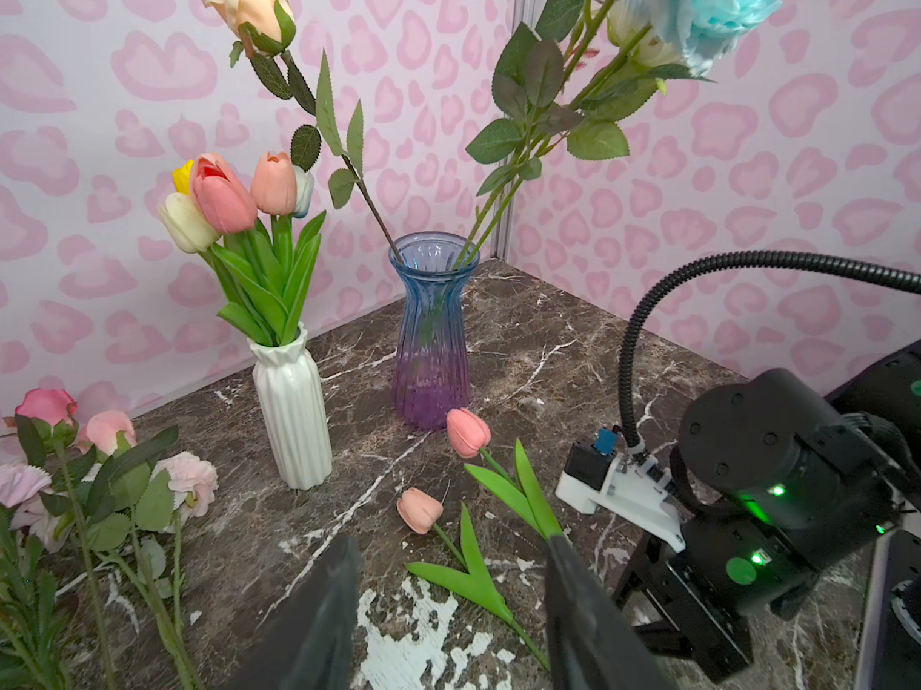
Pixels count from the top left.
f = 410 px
The sideways correction needed to align the end effector with the salmon-pink tulip at pixel (420, 509) is twenty-nine millimetres to the left.
Along the gripper's pointing direction, the blue vase at pixel (432, 383) lies ahead of the fingertips by three hundred fifty-one millimetres.
The pink tulip at pixel (226, 204) lies roughly two hundred fifty-two millimetres from the fingertips.
Compared with the fingertips, the blue vase at pixel (432, 383) sits off to the side by twenty-one millimetres to the left.
Along where the gripper points, the separation between its tips and the pale pink bloom at pixel (8, 484) is one hundred eighty-four millimetres.
The horizontal offset in the image from the tool tip to the pale pink bloom at pixel (8, 484) is three hundred sixty-seven millimetres to the left.
Measured along the approach axis, the fingertips are short of the salmon-pink tulip at pixel (420, 509) by two hundred twenty-four millimetres.
Compared with the fingertips, the white vase at pixel (287, 381) sits off to the side by one hundred fifty-one millimetres to the left.
